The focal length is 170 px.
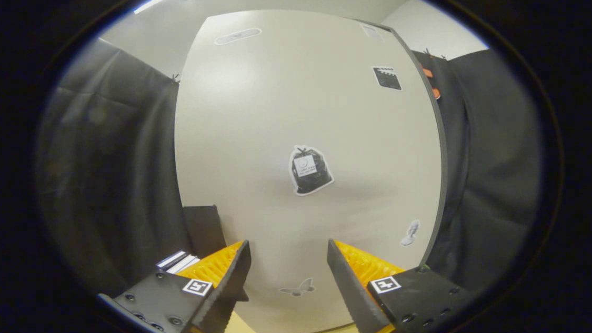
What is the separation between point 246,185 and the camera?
0.129 meters

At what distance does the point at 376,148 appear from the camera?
135 mm

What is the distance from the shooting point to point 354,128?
0.441ft

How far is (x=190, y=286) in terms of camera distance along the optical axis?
50 millimetres

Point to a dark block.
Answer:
[204,231]

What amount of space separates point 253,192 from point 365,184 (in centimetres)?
9.1

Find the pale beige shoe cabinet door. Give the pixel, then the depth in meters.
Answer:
[298,109], 0.132 meters

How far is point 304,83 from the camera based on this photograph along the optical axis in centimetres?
13.3

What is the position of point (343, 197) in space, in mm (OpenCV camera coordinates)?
(39, 28, 133)

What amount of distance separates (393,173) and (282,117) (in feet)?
0.362

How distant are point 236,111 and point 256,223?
0.348ft

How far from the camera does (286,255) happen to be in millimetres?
130

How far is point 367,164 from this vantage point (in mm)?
134

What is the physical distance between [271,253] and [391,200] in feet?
0.390

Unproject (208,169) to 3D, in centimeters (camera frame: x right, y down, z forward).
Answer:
(-7.1, 0.2, 12.7)

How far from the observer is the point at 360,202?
134 millimetres
